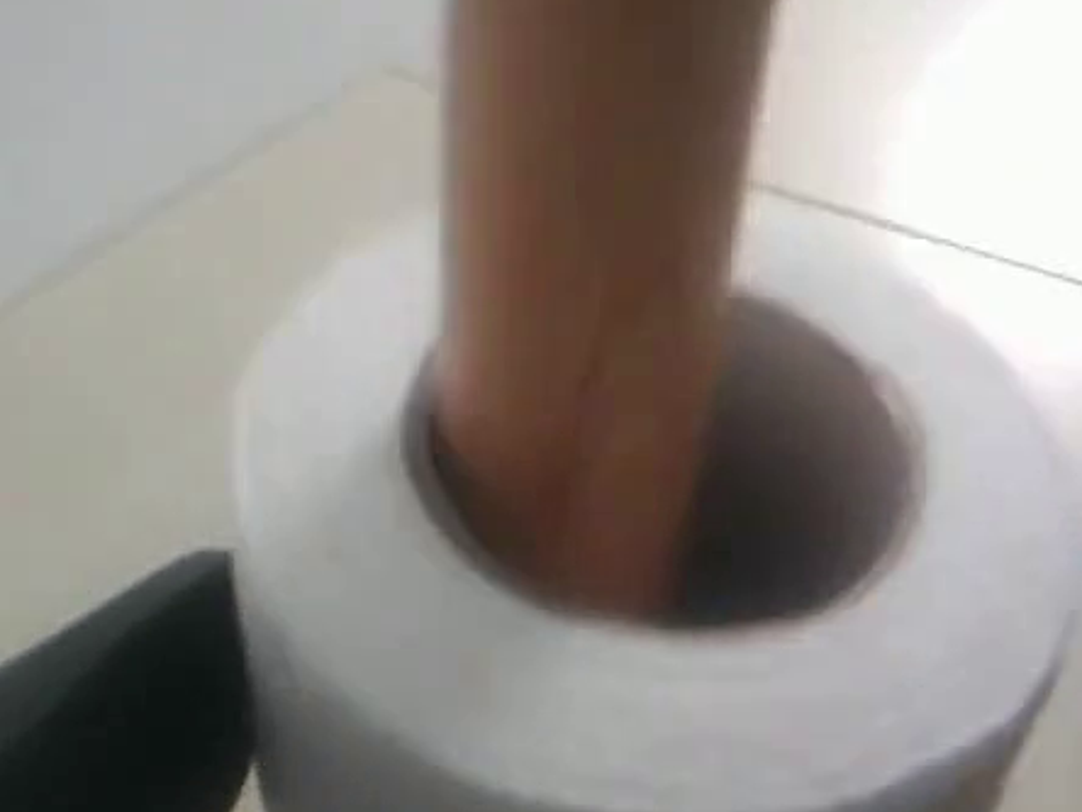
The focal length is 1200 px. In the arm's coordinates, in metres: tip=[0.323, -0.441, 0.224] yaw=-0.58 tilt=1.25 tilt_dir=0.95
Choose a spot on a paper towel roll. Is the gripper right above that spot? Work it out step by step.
Paper towel roll: pixel (532, 803)
Where the gripper would land: (704, 680)
Gap right in the image ≈ -0.014 m
Gap up in the image ≈ -0.031 m
Image right, in the arm's axes = (cos(yaw), sin(yaw)) = (cos(-0.58), sin(-0.58)) = (0.836, -0.548)
Image up, in the arm's axes = (-sin(yaw), cos(yaw)) = (0.548, 0.836)
Move = gap right × image right + gap up × image up = -0.014 × (0.836, -0.548) + (-0.031) × (0.548, 0.836) = (-0.029, -0.018) m
Goal = tip + move = (0.323, -0.441) + (-0.029, -0.018) = (0.294, -0.459) m
Length of the move = √((-0.029)² + (-0.018)²) = 0.034 m
Lined up (within 0.02 m)? 0.034 ≥ 0.02, so no
